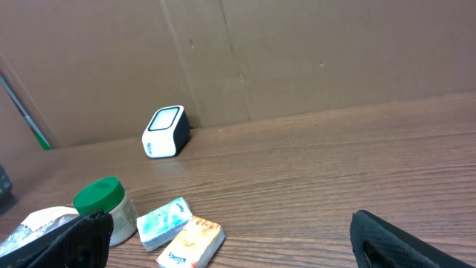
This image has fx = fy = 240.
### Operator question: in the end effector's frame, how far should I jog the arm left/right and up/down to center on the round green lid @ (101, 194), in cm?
Left: 19.3 cm and down: 15.1 cm

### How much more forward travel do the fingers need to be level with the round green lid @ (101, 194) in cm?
20.1 cm

